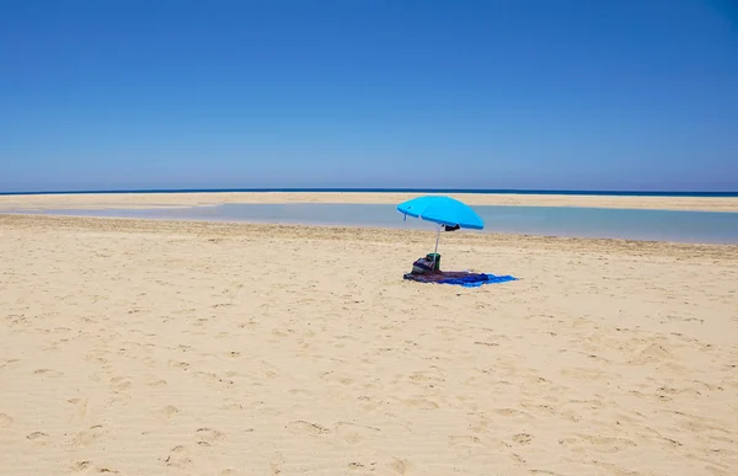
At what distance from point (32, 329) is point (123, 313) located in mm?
1154

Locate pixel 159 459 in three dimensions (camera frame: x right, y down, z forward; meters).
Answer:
(-1.62, 1.71, 3.42)

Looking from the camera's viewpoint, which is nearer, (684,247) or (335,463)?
(335,463)

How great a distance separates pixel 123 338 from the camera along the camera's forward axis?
584 cm

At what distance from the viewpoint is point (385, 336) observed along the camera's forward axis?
6.31 m

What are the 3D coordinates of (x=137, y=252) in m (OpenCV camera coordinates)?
(-6.61, 0.42, 12.61)

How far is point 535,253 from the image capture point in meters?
14.0

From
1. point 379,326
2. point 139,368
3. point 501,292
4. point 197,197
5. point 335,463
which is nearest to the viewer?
point 335,463

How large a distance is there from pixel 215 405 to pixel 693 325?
281 inches

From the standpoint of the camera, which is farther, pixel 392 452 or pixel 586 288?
pixel 586 288

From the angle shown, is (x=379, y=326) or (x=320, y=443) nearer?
(x=320, y=443)

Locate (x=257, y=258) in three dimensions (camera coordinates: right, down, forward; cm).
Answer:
(-305, 57, 1212)

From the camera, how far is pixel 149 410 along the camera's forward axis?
13.5ft

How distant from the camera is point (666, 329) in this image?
6812 millimetres

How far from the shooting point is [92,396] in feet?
14.1

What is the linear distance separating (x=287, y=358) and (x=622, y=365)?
4137mm

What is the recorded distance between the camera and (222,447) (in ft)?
11.8

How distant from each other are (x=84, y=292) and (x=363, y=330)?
17.6ft

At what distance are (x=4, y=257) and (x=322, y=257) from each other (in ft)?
26.7

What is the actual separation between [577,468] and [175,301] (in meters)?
6.55

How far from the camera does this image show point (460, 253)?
46.1ft

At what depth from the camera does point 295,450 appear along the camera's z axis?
361 centimetres

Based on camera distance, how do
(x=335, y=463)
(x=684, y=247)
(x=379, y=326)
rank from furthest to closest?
(x=684, y=247)
(x=379, y=326)
(x=335, y=463)
